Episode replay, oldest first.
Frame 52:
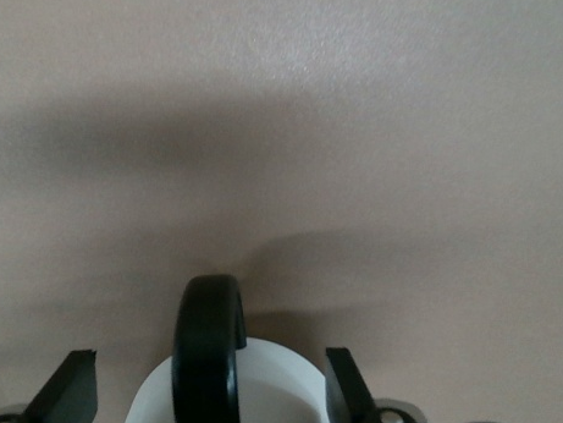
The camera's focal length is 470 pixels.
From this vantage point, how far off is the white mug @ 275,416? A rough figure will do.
133 millimeters.
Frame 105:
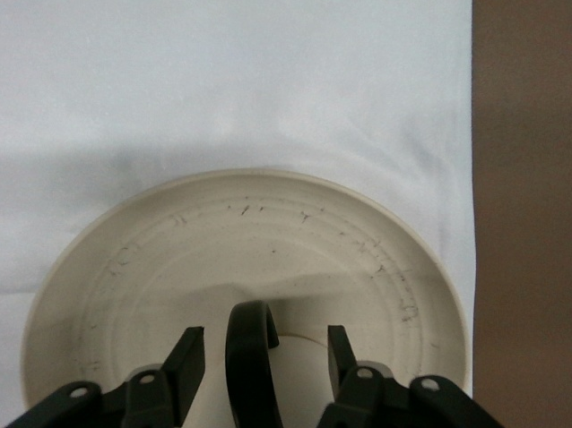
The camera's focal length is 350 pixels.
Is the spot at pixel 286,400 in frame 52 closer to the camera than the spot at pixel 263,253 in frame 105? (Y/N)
Y.
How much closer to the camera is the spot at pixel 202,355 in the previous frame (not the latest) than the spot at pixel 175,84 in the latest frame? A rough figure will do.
55 millimeters.
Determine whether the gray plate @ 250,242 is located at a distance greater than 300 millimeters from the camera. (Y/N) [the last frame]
N.
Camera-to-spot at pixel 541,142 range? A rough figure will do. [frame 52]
180 millimeters.
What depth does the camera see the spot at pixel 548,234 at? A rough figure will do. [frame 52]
188 millimeters.
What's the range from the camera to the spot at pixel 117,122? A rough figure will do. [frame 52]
167 millimeters.
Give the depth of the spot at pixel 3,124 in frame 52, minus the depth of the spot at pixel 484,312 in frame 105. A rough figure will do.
-49 millimeters.
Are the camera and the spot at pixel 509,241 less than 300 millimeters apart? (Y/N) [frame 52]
Y.
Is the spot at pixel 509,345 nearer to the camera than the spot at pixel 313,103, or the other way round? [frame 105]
The spot at pixel 313,103.
